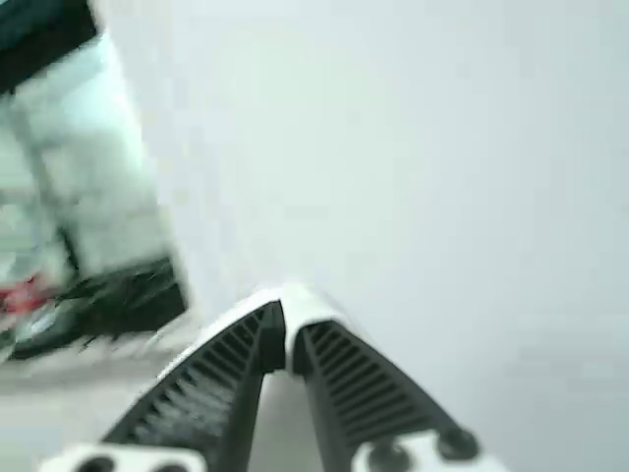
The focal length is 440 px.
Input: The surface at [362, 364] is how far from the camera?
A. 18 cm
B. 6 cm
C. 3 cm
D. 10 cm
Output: D. 10 cm
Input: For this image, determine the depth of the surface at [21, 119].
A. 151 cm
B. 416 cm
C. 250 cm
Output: A. 151 cm
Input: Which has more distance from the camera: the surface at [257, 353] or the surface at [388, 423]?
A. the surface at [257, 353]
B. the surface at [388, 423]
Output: A. the surface at [257, 353]
